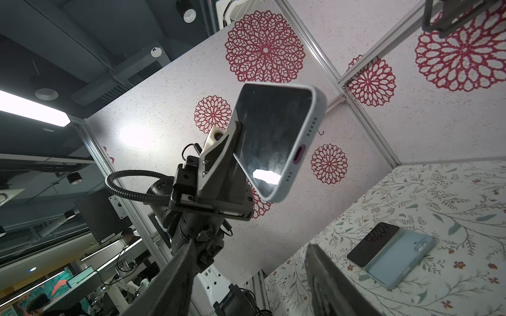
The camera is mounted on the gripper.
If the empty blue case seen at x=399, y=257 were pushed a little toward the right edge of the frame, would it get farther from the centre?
Yes
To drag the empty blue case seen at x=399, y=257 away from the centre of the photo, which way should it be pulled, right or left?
Right
